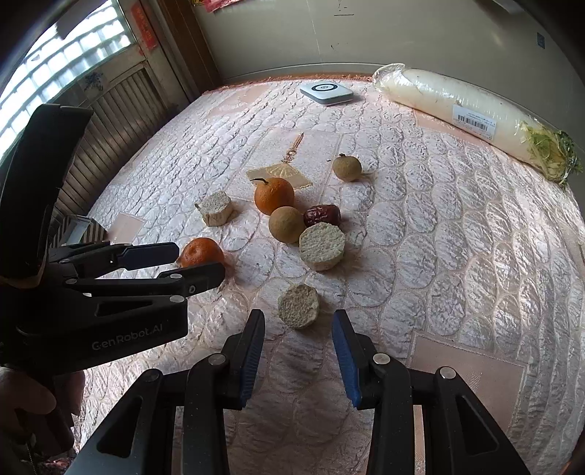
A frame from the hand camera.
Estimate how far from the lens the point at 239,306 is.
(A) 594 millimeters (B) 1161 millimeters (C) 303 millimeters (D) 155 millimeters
(D) 155 millimeters
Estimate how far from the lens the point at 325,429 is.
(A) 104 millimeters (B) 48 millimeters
(A) 104 millimeters
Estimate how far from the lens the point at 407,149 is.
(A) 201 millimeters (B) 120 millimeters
(A) 201 millimeters
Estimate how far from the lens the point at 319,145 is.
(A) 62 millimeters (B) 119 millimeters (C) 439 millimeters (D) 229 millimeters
(D) 229 millimeters
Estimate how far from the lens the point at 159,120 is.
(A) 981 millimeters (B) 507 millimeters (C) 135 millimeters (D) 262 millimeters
(B) 507 millimeters
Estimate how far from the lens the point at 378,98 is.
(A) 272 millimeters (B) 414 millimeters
(A) 272 millimeters
